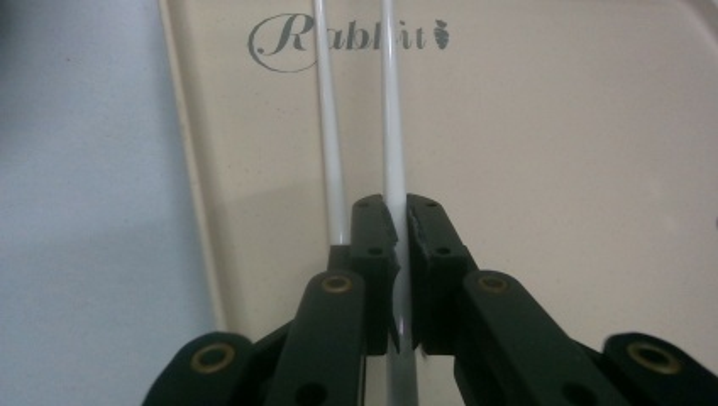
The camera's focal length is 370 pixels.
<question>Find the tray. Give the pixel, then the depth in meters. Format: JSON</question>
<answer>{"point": [551, 170], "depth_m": 0.17}</answer>
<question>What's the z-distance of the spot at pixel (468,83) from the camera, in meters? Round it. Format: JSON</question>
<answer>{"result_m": 0.18}</answer>
